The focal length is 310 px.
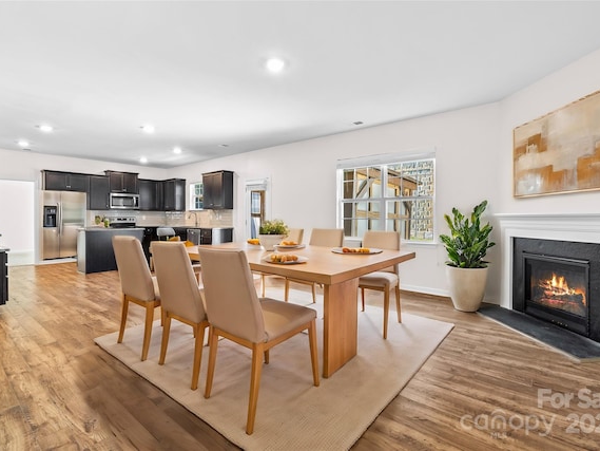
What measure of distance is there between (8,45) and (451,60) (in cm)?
377

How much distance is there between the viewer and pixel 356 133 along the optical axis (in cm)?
501

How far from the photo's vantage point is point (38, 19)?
2268 mm

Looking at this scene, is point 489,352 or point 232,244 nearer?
point 489,352

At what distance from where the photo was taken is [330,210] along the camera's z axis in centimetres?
537

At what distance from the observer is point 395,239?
3.27 metres

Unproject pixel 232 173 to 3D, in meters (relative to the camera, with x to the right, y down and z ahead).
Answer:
(-1.54, -1.19, 7.16)

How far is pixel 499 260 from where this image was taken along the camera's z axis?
12.4 feet

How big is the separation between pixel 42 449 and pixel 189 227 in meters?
6.29

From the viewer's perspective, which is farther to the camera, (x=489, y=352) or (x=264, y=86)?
(x=264, y=86)

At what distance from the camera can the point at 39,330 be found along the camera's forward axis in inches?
119

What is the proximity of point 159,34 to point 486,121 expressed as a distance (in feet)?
12.3

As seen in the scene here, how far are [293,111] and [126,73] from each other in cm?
194

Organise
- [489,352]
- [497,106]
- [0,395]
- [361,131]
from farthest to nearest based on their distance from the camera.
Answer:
[361,131]
[497,106]
[489,352]
[0,395]

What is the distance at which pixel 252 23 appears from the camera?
2289mm

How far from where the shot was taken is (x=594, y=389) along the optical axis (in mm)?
1914

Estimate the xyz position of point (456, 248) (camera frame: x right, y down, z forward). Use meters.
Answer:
(1.92, 0.29, 3.73)

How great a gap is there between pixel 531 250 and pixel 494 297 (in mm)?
853

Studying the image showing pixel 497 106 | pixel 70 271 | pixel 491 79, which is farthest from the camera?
pixel 70 271

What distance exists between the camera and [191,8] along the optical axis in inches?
84.4

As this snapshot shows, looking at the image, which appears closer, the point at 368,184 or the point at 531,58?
the point at 531,58

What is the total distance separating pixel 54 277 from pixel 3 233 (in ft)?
11.3

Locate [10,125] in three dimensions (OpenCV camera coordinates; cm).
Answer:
(-444, -154, 487)
